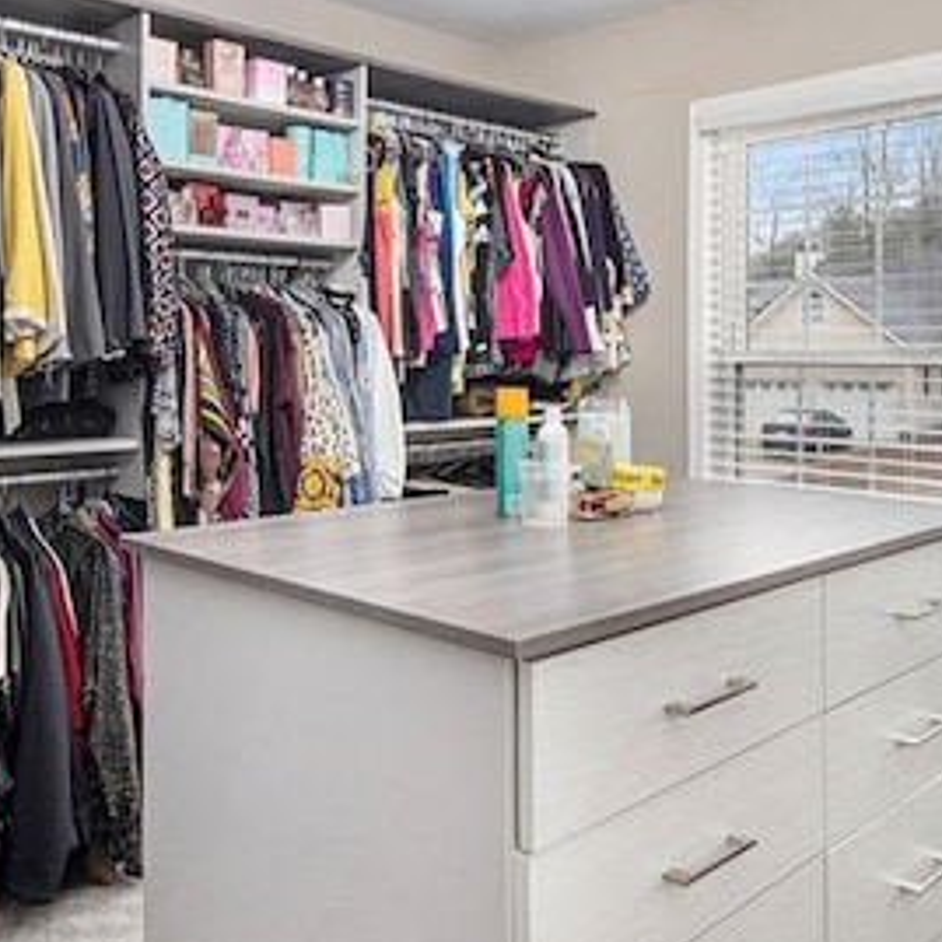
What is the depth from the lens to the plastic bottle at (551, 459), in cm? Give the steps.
Edge pixels: (551, 404), (546, 527)
True size parallel to the image plane: about 20.9 cm
Size in the image = sqrt((551 - 546)^2 + (527 - 404)^2) = 123 px
Focal length: about 1120 px
Distance = focal length * true size / size in the image = 1120 * 20.9 / 123 = 190.3 cm
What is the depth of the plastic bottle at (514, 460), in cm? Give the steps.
Edge pixels: (512, 385), (511, 518)
True size parallel to the image plane: about 23.4 cm
Size in the image = sqrt((512 - 511)^2 + (518 - 385)^2) = 133 px
Distance = focal length * true size / size in the image = 1120 * 23.4 / 133 = 197.1 cm
